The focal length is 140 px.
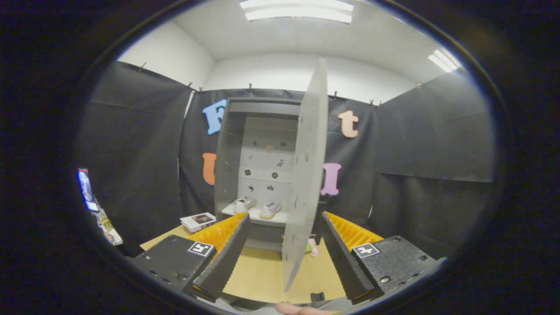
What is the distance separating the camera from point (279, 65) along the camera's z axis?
1.300 meters

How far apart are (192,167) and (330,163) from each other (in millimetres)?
1213

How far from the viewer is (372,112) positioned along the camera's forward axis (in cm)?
105.5

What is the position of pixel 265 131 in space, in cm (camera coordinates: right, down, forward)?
(-12.2, -20.9, 89.6)

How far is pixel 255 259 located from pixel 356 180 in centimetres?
104.6

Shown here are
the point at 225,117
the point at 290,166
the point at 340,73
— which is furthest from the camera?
the point at 340,73

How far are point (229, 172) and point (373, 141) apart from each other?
46.23 inches

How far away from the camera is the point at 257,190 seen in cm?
87.2

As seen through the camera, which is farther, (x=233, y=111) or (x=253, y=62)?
(x=253, y=62)

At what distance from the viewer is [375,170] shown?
1060mm

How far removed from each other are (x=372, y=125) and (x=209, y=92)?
5.322 feet

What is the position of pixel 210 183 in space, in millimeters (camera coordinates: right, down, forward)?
(-645, 237, 1096)

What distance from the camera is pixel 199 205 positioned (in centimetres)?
108.2

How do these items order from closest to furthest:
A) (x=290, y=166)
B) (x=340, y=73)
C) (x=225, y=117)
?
(x=225, y=117) → (x=290, y=166) → (x=340, y=73)

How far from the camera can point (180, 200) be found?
3.446 ft

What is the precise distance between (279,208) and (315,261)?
473 mm

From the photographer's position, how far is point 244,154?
888mm

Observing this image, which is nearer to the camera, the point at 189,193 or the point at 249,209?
the point at 249,209

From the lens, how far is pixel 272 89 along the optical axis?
3.723ft

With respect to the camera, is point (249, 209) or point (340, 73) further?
point (340, 73)

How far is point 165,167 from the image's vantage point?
0.893m

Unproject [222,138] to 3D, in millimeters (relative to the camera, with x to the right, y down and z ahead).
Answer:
(-288, -116, 613)

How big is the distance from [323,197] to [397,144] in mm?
803
